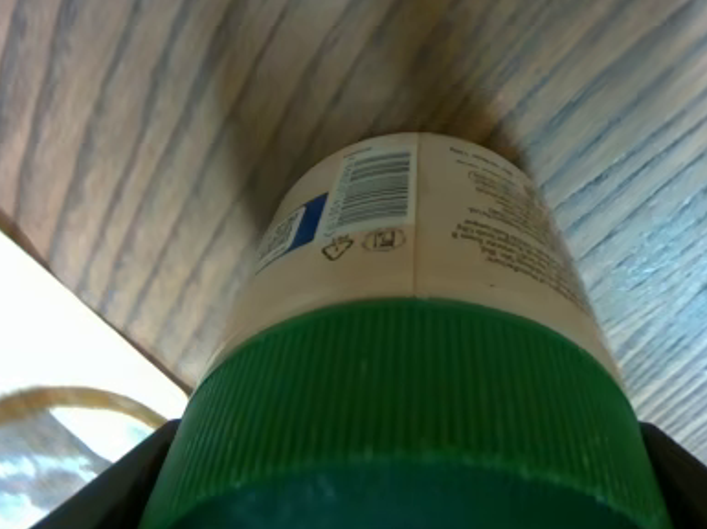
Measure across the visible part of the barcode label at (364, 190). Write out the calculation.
Real size ≈ 1.5 cm
Edges: (330, 197), (414, 182)
Size in pixels = √((414 - 330)² + (197 - 182)²) = 85 px
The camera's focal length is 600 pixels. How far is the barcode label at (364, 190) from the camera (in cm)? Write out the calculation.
Depth = focal length · real size / size in pixels = 600 · 1.5 / 85 = 10.6 cm
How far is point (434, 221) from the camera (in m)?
0.090
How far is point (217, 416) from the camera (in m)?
0.067
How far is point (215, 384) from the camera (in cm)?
7.3
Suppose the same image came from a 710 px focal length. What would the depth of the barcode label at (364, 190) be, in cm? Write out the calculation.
Depth = focal length · real size / size in pixels = 710 · 1.5 / 85 = 12.5 cm
